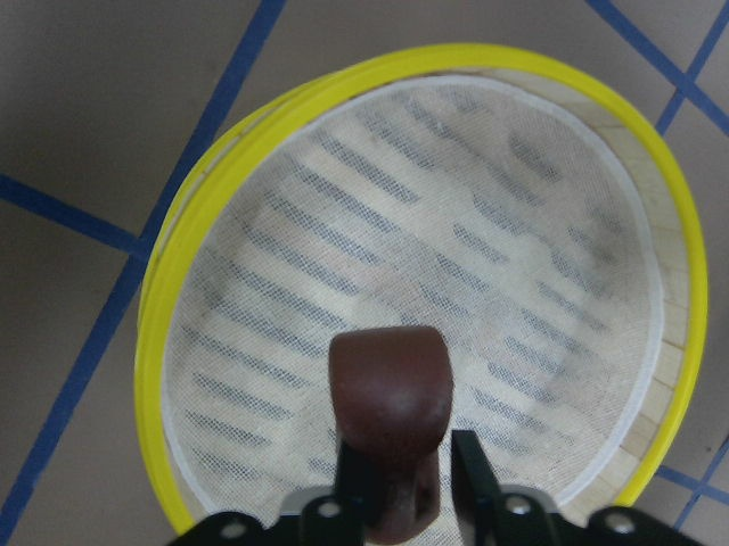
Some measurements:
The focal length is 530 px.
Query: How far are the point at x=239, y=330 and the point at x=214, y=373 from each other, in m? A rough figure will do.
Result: approx 0.02m
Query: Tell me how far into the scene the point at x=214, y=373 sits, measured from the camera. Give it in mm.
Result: Roughly 190mm.
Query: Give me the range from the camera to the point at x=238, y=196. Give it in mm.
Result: 175mm.
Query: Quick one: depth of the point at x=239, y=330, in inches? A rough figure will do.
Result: 7in from the camera.
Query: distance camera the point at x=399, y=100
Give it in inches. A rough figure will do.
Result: The depth is 7in.
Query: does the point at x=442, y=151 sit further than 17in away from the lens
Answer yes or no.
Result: No
